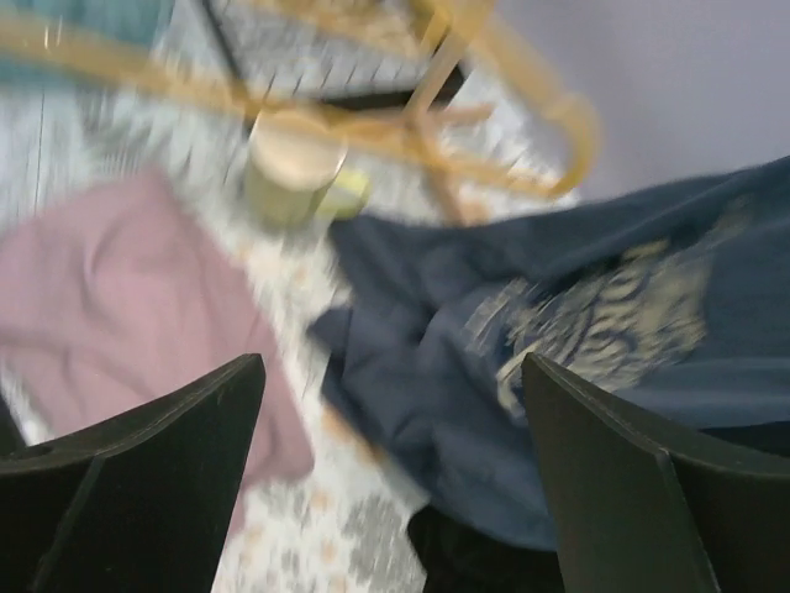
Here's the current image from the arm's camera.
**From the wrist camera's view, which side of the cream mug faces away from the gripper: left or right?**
Left.

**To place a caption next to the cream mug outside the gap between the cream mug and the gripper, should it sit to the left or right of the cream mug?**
Left.

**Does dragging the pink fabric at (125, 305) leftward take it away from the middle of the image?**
Yes.

